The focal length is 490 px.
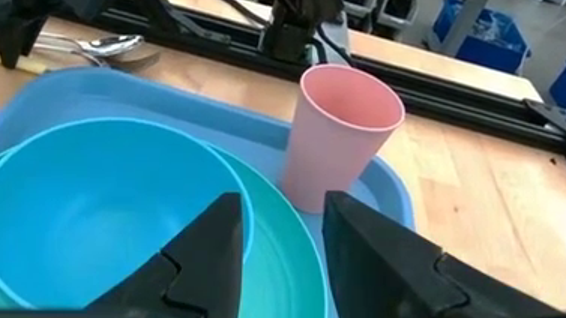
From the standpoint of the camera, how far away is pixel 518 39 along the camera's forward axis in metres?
2.676

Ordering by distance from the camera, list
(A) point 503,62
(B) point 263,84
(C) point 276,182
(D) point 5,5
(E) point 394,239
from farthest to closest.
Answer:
(A) point 503,62, (B) point 263,84, (C) point 276,182, (D) point 5,5, (E) point 394,239

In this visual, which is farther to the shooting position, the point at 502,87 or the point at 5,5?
the point at 502,87

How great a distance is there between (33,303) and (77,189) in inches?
3.08

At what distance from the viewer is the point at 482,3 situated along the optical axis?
2.325m

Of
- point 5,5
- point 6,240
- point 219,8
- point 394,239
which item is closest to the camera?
point 394,239

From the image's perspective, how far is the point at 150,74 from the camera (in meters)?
0.496

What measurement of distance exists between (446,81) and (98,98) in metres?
0.423

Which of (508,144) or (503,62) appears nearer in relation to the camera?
(508,144)

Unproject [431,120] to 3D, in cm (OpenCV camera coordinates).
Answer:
(17.2, -4.6, 58.8)

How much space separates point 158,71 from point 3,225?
281 mm

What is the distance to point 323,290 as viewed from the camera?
0.319 m

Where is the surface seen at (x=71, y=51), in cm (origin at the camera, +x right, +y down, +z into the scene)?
(-22.0, -11.1, 47.8)

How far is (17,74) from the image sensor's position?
43.6cm

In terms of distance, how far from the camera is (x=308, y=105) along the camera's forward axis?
343mm

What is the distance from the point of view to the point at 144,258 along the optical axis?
318 mm

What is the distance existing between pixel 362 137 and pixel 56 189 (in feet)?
0.679

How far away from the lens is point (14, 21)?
0.379 metres

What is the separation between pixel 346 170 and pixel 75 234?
0.645ft

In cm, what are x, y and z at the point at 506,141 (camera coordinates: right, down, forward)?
(26.2, -2.2, 60.1)

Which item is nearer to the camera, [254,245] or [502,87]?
[254,245]

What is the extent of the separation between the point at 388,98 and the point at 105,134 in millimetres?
209

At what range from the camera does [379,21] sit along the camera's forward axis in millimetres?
2139
